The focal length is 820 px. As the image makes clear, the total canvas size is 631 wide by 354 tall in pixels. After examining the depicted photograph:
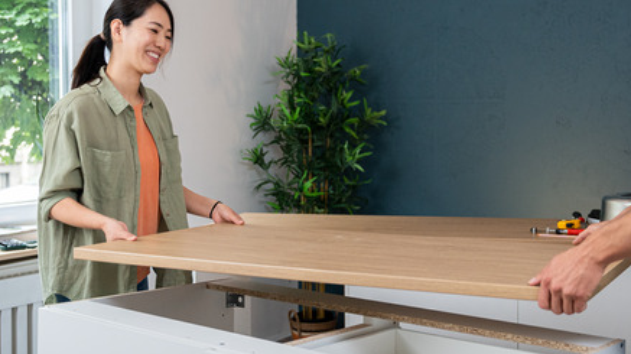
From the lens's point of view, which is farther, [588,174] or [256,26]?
[256,26]

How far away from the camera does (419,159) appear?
480 cm

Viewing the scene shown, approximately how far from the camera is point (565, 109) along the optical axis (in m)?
4.25

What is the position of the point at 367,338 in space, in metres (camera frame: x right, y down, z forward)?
(0.12, 0.36, 1.82)

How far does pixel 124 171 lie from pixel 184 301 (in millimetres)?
420

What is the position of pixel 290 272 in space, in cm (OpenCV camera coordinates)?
(-4, 18, 152)

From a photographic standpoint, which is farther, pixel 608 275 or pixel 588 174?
pixel 588 174

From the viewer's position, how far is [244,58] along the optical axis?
191 inches

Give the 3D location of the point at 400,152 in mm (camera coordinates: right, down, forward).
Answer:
(513, -147, 4874)

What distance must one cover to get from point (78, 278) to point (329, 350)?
2.80 ft

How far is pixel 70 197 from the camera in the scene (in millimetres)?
2230

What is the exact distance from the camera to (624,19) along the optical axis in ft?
13.2

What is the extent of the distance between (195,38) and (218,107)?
1.35ft

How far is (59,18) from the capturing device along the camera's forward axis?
4.10 meters

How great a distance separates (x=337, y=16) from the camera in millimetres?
5051

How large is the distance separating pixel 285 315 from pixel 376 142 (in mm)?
1195

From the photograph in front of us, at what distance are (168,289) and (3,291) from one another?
1.54 m

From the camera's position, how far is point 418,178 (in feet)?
15.8

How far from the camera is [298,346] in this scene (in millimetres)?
1603

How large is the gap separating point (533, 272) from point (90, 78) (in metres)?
1.59

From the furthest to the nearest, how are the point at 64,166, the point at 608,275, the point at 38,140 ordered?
the point at 38,140 → the point at 64,166 → the point at 608,275

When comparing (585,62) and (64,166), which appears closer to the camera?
(64,166)

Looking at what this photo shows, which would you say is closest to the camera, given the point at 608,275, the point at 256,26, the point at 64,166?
the point at 608,275
